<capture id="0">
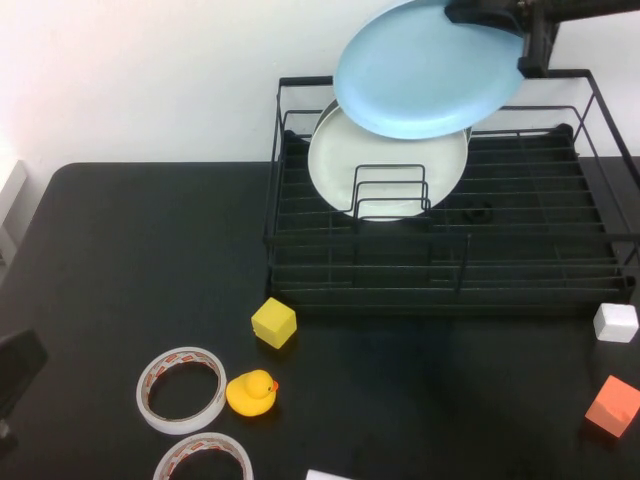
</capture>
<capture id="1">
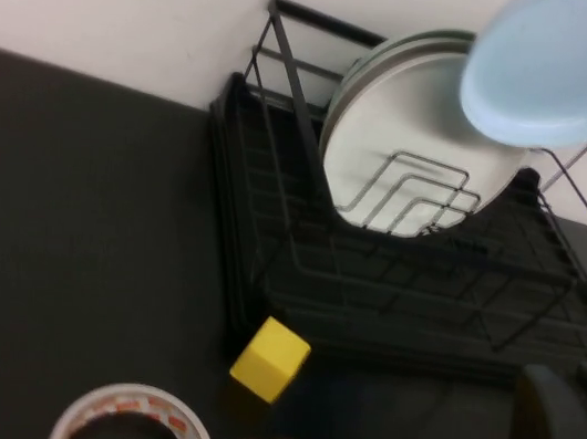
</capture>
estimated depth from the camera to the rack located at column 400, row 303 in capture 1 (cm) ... 58.6
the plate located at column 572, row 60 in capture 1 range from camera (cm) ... 51.3
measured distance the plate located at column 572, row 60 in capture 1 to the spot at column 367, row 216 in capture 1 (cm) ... 21.5
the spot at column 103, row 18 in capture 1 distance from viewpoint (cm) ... 63.2
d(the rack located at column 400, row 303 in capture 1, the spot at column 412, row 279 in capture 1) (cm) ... 4.9
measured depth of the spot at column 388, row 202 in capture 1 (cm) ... 61.6
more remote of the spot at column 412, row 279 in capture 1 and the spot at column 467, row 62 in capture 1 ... spot at column 412, row 279 in capture 1
